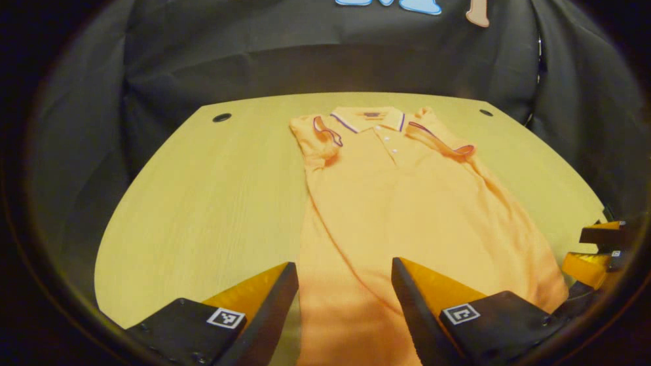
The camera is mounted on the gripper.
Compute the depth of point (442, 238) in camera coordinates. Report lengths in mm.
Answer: 219 mm
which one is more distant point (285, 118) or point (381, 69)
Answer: point (381, 69)
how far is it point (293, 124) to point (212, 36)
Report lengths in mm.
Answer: 539 mm
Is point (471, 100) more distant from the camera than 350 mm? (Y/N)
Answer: Y
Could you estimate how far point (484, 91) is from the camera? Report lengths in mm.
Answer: 611 mm
